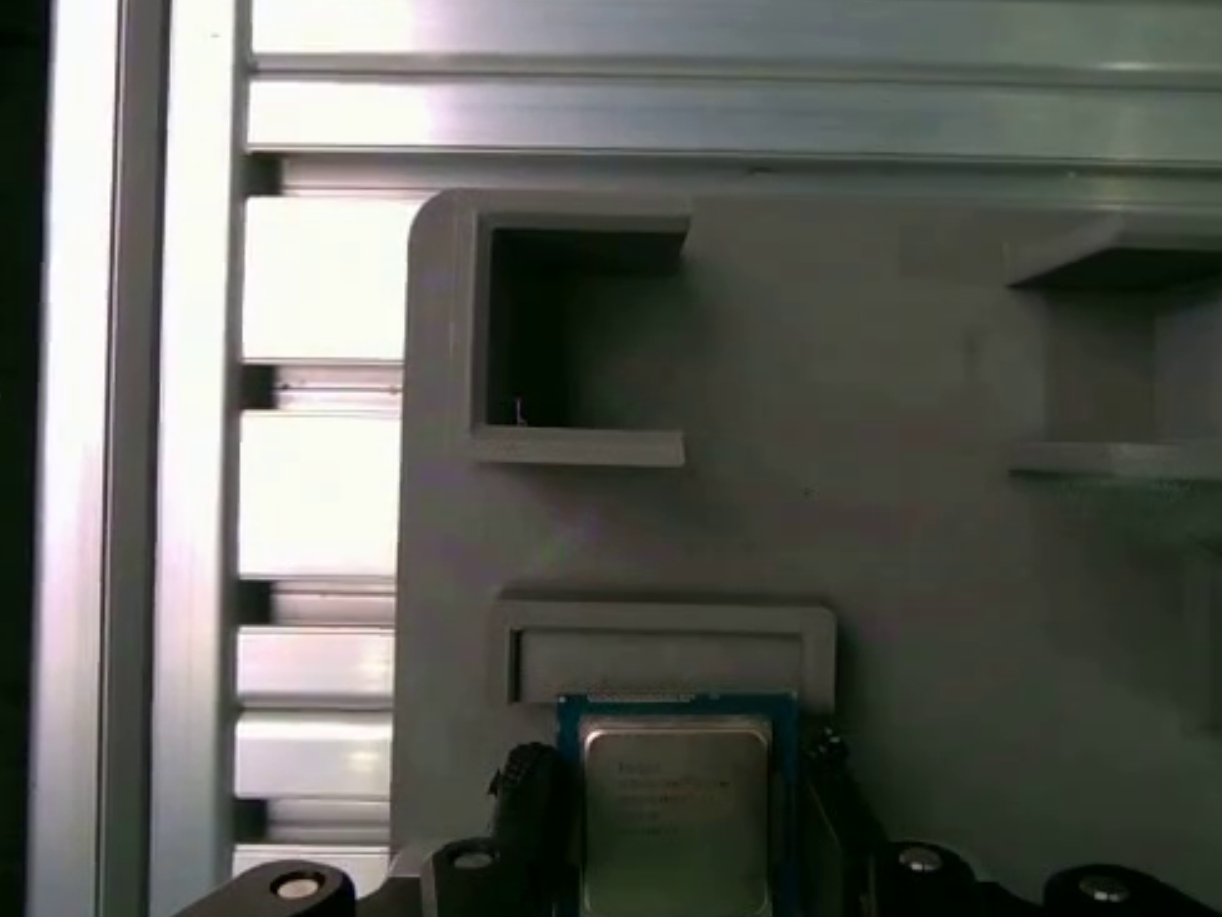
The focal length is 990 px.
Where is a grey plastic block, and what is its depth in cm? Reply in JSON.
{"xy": [1195, 333], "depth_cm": 16.4}
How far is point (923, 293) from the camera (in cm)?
17.9
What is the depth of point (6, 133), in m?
1.053
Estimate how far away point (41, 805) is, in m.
0.182
